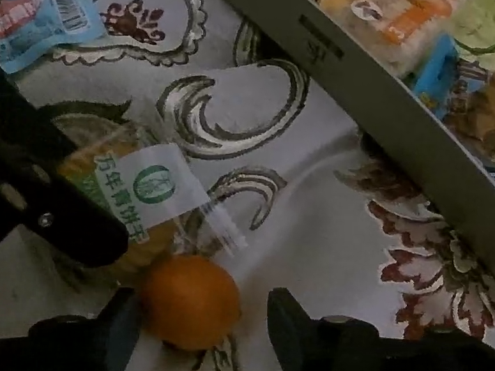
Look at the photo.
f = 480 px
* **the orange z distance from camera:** 16.1 centimeters
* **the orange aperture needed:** 3.5 centimeters
